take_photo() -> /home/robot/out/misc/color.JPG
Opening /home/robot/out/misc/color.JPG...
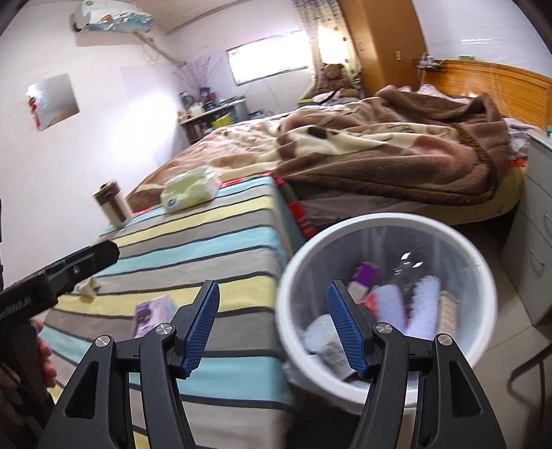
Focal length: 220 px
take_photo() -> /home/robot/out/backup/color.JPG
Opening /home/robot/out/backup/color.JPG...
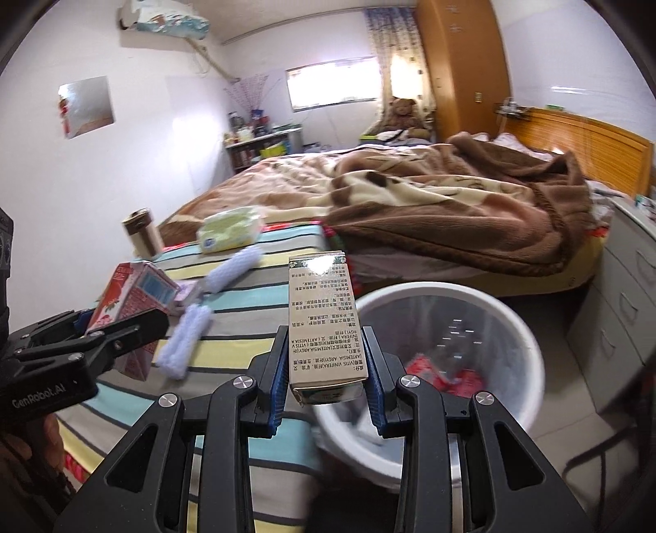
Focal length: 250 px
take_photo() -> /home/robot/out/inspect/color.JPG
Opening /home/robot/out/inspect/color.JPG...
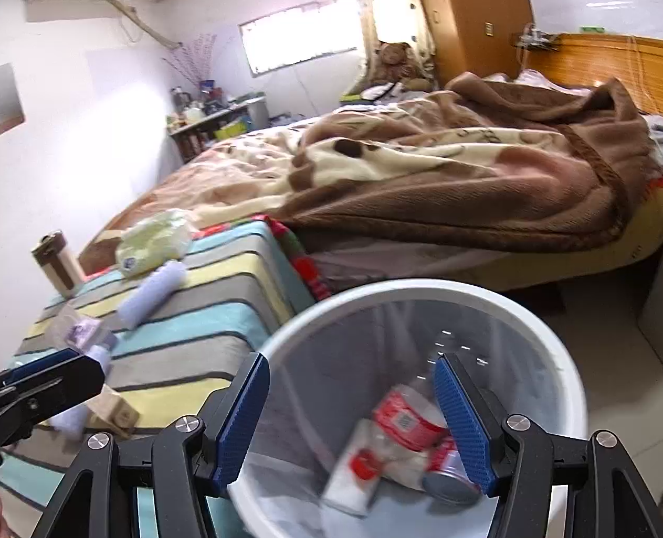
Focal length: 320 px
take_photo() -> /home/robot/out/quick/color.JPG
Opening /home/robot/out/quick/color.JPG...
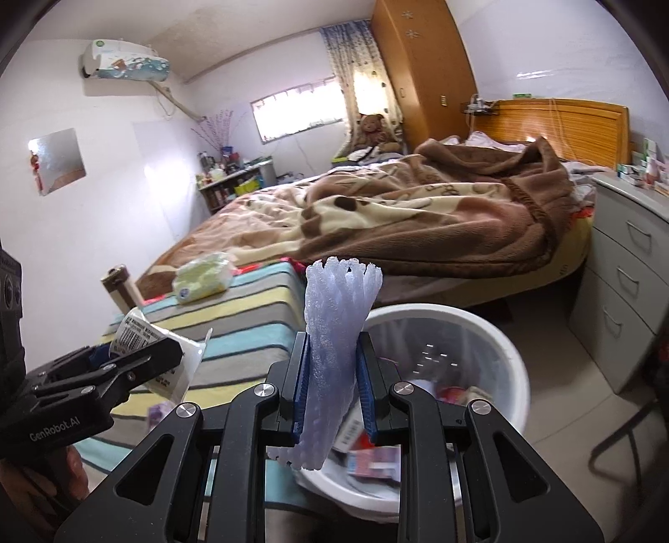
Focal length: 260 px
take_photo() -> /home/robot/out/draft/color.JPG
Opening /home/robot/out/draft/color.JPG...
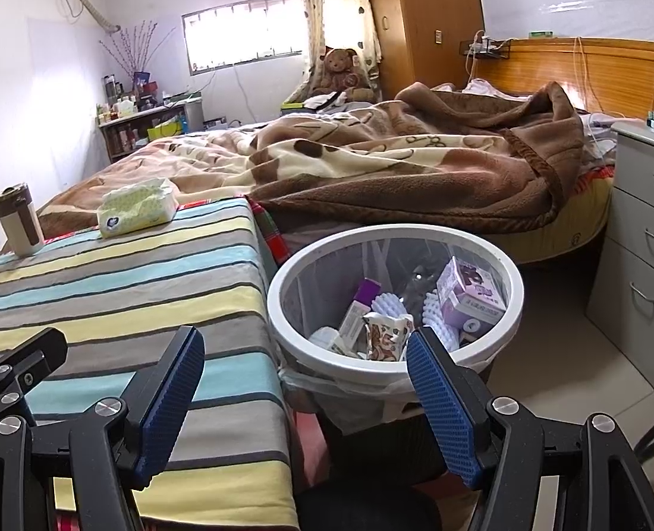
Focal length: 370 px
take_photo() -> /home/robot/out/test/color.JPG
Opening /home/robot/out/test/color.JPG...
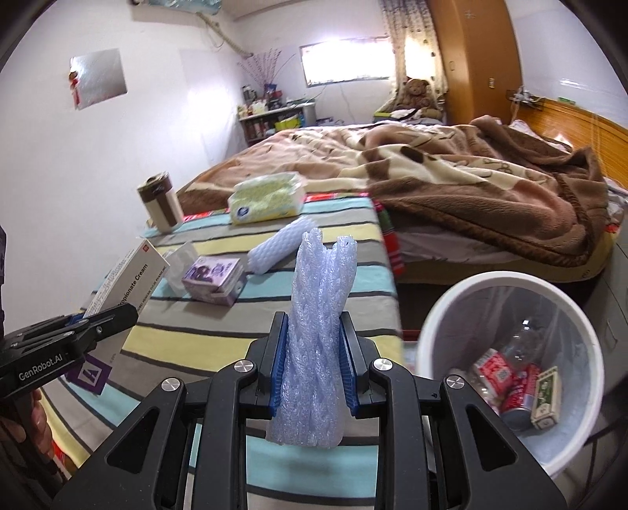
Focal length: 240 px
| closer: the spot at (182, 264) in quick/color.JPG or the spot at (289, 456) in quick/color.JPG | the spot at (289, 456) in quick/color.JPG |
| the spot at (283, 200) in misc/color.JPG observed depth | 537 millimeters |
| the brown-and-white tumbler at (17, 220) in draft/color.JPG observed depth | 481 millimeters |
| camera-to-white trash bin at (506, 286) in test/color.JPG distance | 218 millimeters |
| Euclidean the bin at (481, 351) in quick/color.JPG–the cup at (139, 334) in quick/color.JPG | 315 millimeters |
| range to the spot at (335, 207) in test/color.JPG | 430 millimeters |
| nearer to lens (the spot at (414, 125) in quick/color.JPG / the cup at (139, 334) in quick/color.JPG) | the cup at (139, 334) in quick/color.JPG |
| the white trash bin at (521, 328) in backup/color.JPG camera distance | 208 millimeters |
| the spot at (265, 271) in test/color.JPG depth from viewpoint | 310 millimeters |
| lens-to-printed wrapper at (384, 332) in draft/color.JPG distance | 316 millimeters |
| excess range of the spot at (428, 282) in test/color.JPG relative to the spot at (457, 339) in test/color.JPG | 287 millimeters |
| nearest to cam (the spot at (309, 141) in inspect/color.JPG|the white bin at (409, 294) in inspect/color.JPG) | the white bin at (409, 294) in inspect/color.JPG |
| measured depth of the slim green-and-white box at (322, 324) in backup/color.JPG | 101 millimeters |
